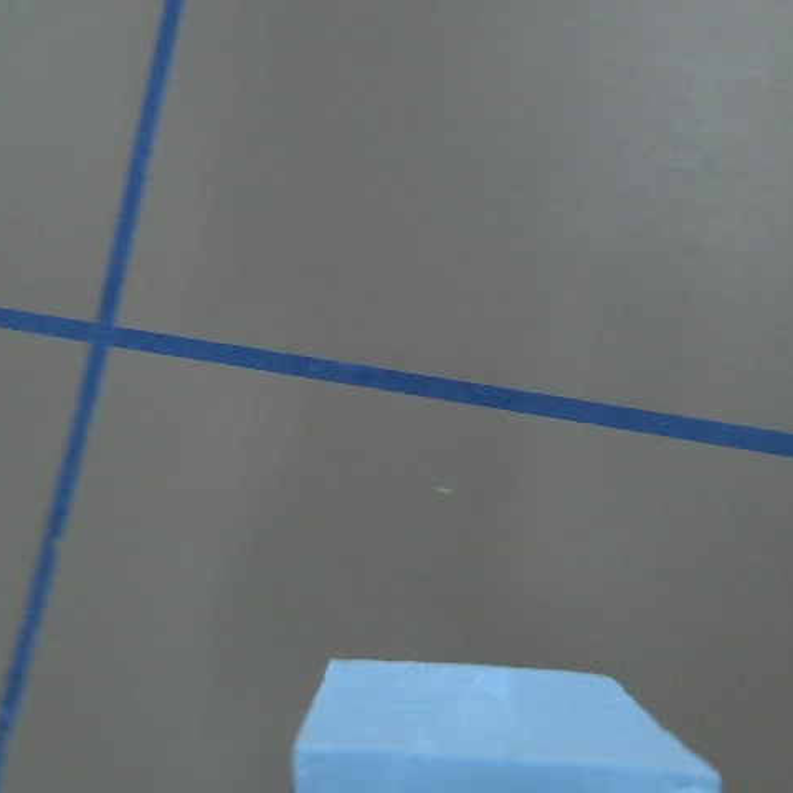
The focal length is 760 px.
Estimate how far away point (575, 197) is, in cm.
34.0
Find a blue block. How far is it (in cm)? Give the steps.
Location: (392, 726)
Edge pixels: (303, 726), (661, 726)
Size in pixels = 661 - 303 = 358 px
Physical size ≈ 6.1 cm
Distance from the camera = focal length · physical size / size in pixels = 760 · 6.1 / 358 = 12.9 cm
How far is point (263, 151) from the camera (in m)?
0.362
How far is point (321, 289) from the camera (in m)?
0.352
